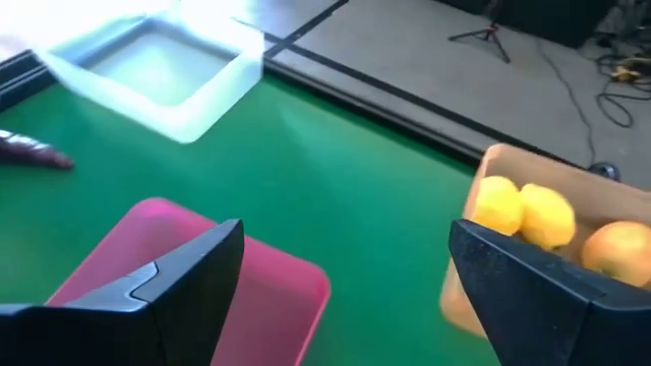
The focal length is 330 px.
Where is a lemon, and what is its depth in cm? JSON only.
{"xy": [547, 229], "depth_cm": 32.6}
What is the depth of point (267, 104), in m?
0.478
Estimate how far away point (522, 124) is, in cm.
182.6
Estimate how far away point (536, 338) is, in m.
0.071
